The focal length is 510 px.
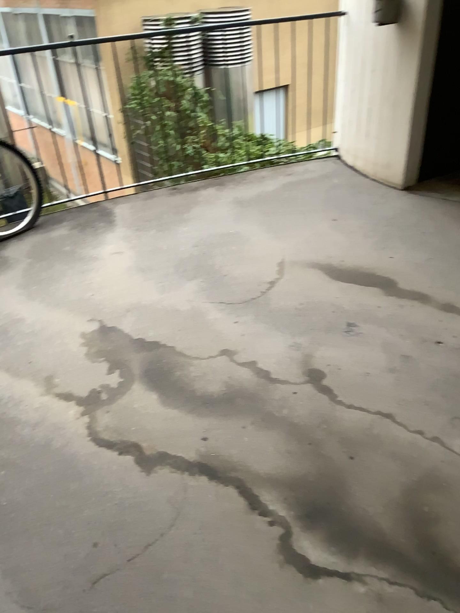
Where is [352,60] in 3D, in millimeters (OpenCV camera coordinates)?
(901, -1757, 3719)

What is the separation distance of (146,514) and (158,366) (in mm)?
680

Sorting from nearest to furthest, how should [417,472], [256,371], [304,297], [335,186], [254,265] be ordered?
[417,472], [256,371], [304,297], [254,265], [335,186]

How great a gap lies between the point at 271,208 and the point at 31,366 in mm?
1890

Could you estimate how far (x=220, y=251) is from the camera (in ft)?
9.52

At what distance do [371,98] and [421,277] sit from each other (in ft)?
5.24

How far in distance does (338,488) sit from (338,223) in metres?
1.93

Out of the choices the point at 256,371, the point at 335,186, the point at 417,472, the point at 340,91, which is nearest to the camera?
the point at 417,472

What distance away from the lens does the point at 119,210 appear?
11.5 feet

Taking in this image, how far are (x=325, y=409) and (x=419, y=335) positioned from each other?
2.04 feet

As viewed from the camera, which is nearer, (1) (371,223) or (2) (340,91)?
(1) (371,223)

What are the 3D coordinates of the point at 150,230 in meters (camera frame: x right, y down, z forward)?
(-0.49, -0.44, 3.19)

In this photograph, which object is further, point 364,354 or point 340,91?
point 340,91

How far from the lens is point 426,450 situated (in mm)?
1649

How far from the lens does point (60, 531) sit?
58.2 inches

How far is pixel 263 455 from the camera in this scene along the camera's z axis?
1.68 meters

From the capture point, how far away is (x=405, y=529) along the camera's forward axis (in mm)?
1425

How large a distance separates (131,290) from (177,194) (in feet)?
4.39

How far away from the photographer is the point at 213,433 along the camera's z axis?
69.6 inches

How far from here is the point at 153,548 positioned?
142cm

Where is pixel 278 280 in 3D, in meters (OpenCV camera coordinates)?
(0.25, -0.10, 2.60)

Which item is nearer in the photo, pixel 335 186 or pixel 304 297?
pixel 304 297

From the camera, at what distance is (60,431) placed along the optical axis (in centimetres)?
180
